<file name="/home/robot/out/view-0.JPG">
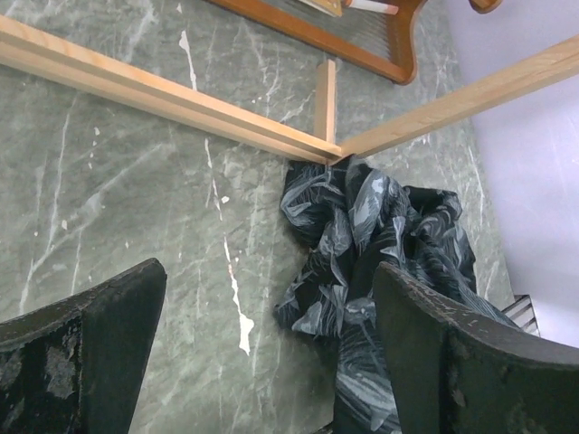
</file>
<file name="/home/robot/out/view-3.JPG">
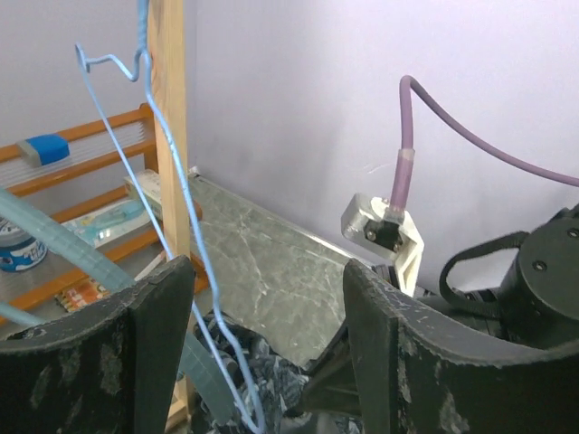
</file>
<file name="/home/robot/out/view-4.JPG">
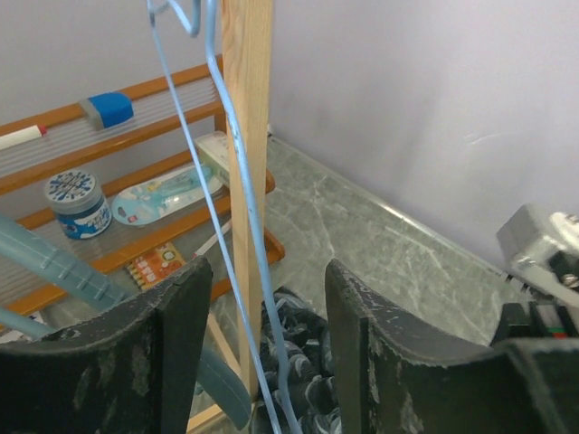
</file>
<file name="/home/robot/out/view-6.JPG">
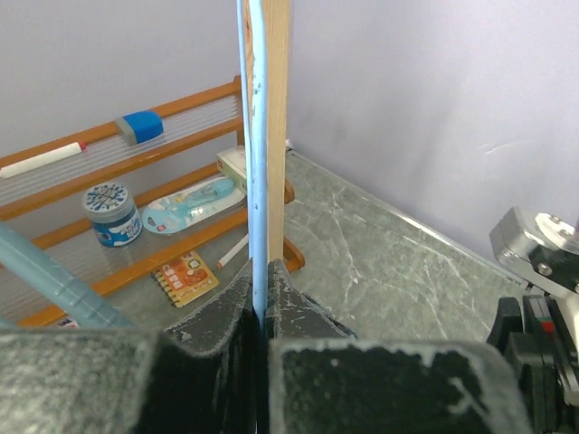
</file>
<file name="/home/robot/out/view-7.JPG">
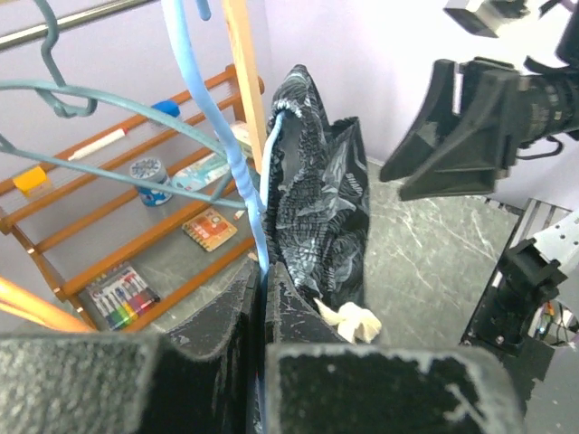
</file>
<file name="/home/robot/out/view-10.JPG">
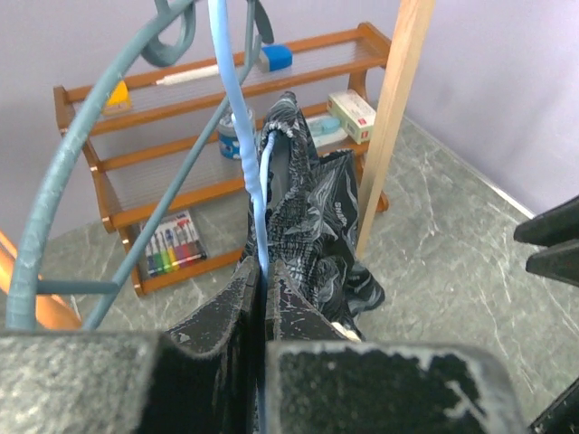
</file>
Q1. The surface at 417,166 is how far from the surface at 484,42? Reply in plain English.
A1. A string stretched from the surface at 484,42 to the surface at 417,166 would measure 27.5 centimeters.

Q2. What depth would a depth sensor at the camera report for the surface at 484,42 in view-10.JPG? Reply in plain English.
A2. From the lens, the surface at 484,42 in view-10.JPG is about 77.5 centimeters away.

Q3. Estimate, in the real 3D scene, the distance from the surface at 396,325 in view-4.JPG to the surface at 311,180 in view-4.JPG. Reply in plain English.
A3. The vector from the surface at 396,325 in view-4.JPG to the surface at 311,180 in view-4.JPG has a length of 77.3 centimeters.

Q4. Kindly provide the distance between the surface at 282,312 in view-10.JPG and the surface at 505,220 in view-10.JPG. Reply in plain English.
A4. distance from the surface at 282,312 in view-10.JPG to the surface at 505,220 in view-10.JPG is roughly 81.9 centimeters

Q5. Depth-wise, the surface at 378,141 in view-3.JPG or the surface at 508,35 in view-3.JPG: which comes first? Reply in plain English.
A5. Of the surface at 508,35 in view-3.JPG and the surface at 378,141 in view-3.JPG, the one nearer the lens is the surface at 508,35 in view-3.JPG.

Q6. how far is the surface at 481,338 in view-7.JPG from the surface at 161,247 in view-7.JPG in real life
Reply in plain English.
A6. In the real scene, the surface at 161,247 in view-7.JPG and the surface at 481,338 in view-7.JPG are separated by 65.6 centimeters, point to point.

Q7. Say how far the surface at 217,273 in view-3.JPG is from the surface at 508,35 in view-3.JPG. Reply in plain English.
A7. The vector from the surface at 217,273 in view-3.JPG to the surface at 508,35 in view-3.JPG has a length of 63.8 centimeters.

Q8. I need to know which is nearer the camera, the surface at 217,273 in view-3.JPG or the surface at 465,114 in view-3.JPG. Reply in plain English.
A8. Measured from the camera, the closer of the surface at 217,273 in view-3.JPG and the surface at 465,114 in view-3.JPG is the surface at 465,114 in view-3.JPG.

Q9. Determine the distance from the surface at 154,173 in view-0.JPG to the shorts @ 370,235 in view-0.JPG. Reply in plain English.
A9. The surface at 154,173 in view-0.JPG and the shorts @ 370,235 in view-0.JPG sit about 20.2 centimeters from each other.

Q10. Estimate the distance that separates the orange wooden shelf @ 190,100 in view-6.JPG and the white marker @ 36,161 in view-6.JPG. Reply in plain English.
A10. The orange wooden shelf @ 190,100 in view-6.JPG and the white marker @ 36,161 in view-6.JPG are 21.8 centimeters apart.

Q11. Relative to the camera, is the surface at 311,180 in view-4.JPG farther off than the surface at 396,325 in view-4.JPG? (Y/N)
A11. Y

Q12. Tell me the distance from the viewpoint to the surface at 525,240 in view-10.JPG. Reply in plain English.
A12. The surface at 525,240 in view-10.JPG has a depth from the camera of 29.3 centimeters.

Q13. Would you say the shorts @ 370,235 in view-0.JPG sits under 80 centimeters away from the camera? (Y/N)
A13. Y

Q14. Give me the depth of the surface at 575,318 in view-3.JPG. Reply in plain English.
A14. The camera's distance to the surface at 575,318 in view-3.JPG comes out to 18.1 centimeters.

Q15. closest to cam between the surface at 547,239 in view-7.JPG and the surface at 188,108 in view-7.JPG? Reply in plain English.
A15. Of the surface at 547,239 in view-7.JPG and the surface at 188,108 in view-7.JPG, the camera is closer to the surface at 547,239 in view-7.JPG.

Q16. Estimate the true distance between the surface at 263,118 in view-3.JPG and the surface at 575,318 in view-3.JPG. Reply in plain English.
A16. As the crow flies, the surface at 263,118 in view-3.JPG to the surface at 575,318 in view-3.JPG is 76.1 centimeters.

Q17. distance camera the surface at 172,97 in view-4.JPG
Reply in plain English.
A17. The distance between the lens and the surface at 172,97 in view-4.JPG is 51.3 centimeters.

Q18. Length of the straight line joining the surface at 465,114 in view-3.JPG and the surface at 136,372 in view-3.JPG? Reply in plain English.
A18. The surface at 465,114 in view-3.JPG and the surface at 136,372 in view-3.JPG sit about 68.9 centimeters from each other.

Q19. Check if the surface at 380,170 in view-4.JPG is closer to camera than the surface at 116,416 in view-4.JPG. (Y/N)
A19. N

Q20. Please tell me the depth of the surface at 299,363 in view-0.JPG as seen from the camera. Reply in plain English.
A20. The surface at 299,363 in view-0.JPG lies at roughly 40.9 centimeters from the camera.

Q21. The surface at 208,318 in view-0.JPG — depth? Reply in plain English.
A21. Relative to the camera, the surface at 208,318 in view-0.JPG sits at a depth of 35.5 centimeters.

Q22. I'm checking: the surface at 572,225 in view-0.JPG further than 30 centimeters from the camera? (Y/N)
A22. Y

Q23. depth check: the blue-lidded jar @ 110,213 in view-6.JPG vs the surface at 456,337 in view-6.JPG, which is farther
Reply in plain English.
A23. Between the blue-lidded jar @ 110,213 in view-6.JPG and the surface at 456,337 in view-6.JPG, the greater distance from the camera belongs to the surface at 456,337 in view-6.JPG.

